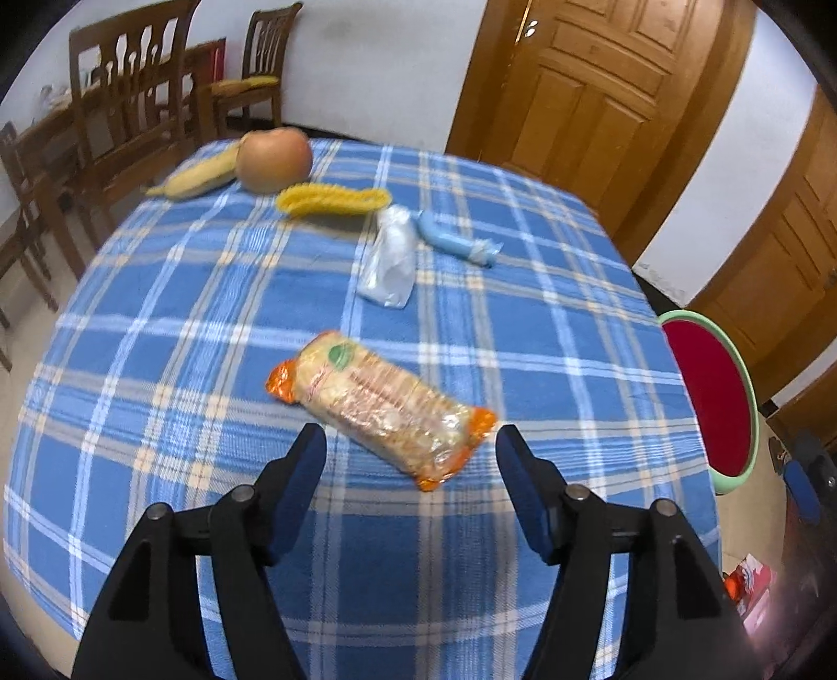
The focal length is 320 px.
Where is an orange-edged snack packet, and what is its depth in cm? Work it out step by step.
Location: (417, 428)
Edges: (301, 351), (468, 458)
Size in the image = √((468 - 301)² + (458 - 351)²) = 198 px
Actual size ≈ 9.4 cm
Distance from the camera = focal length × actual size / size in the image = 320 × 9.4 / 198 = 15.2 cm
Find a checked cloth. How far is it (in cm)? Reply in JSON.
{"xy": [146, 405], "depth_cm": 13.0}
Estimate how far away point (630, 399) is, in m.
0.20
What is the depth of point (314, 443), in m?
0.10
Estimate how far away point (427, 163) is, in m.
0.35
